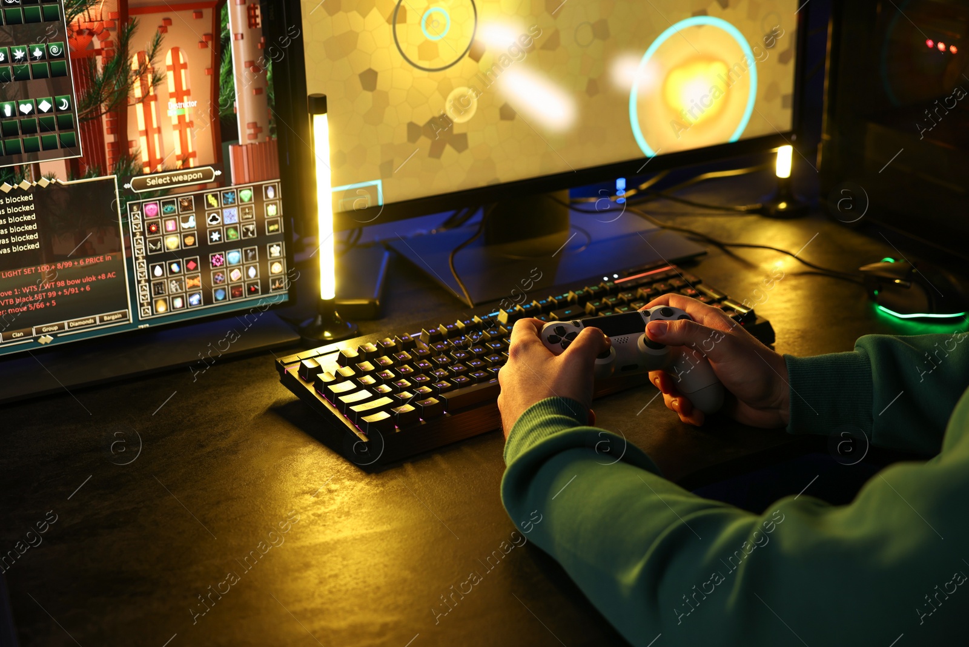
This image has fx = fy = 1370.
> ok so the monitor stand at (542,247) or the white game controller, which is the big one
the monitor stand
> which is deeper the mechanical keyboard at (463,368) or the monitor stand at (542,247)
the monitor stand
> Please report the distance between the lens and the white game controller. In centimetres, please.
107.9 cm
